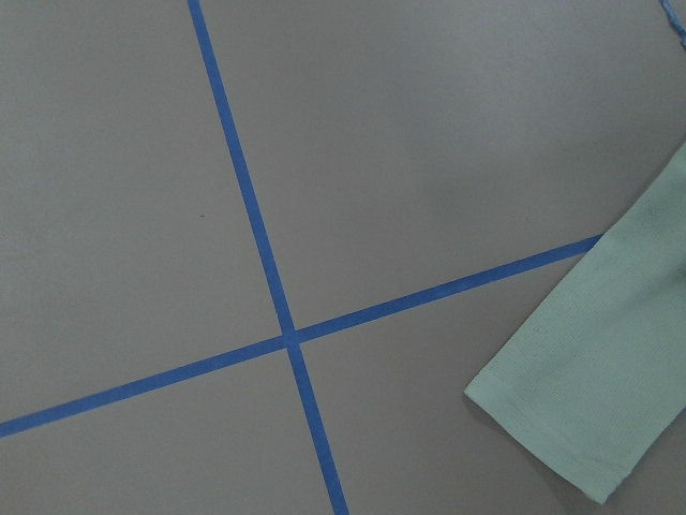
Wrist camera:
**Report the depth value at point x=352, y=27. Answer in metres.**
Looks like 0.432 metres.

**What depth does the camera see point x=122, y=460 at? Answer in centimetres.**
About 35.1 centimetres from the camera.

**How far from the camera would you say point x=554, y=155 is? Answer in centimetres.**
It's 40.7 centimetres away.

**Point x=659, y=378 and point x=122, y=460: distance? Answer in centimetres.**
I'd say 39.0 centimetres.

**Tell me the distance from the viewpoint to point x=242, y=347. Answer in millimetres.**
About 369 millimetres from the camera.

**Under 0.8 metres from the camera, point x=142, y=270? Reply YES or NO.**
YES

